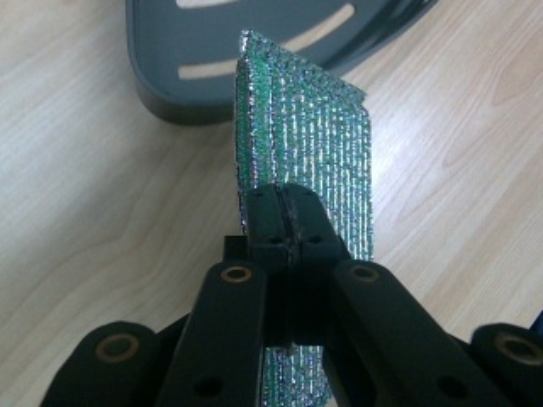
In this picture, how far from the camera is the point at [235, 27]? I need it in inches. 8.2 inches
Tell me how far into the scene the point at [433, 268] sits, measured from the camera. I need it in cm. 24.5 centimetres
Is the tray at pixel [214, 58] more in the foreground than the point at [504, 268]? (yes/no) Yes
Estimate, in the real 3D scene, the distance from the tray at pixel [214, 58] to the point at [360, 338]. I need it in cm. 18.4 centimetres
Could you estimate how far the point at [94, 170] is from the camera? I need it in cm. 19.0 centimetres
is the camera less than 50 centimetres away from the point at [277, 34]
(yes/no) Yes
